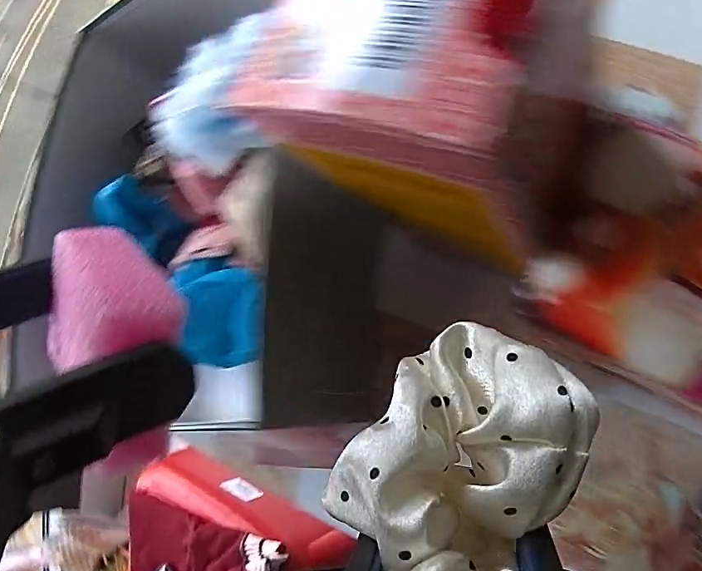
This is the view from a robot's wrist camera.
**Question:** Between the point at (432, 561) and the point at (118, 93), what's closest to the camera?
**Answer:** The point at (432, 561).

**Question:** Work out how far the point at (696, 393) is from the camera's viewpoint. No need to be exact.
**Answer:** 5 inches.

**Question:** Report the point-to-point distance between the point at (349, 366) and the point at (696, 393). No need to be exact.
**Answer:** 6 inches.

